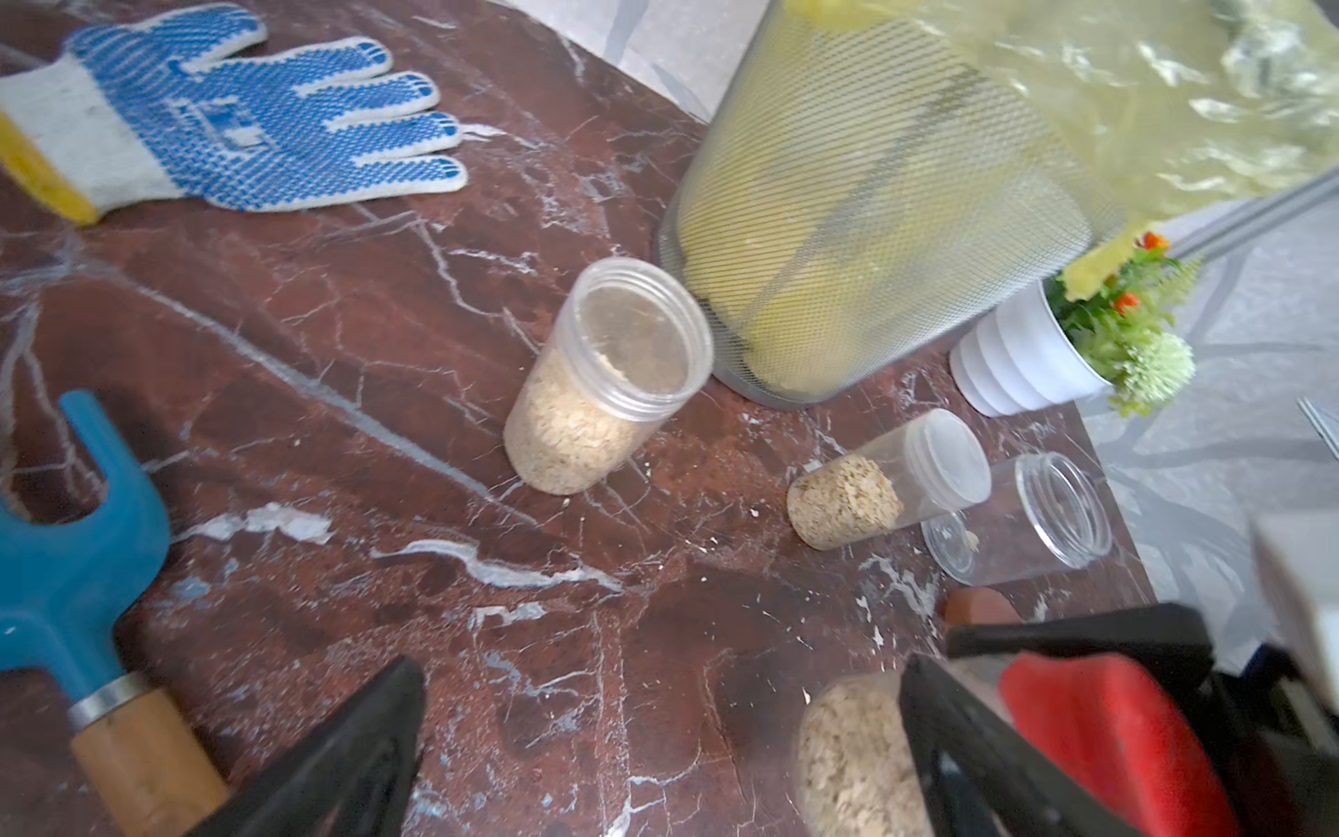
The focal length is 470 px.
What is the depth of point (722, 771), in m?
0.26
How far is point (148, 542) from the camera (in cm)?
17.3
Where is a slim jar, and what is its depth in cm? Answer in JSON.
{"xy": [607, 373], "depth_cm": 17.4}
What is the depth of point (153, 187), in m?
0.23
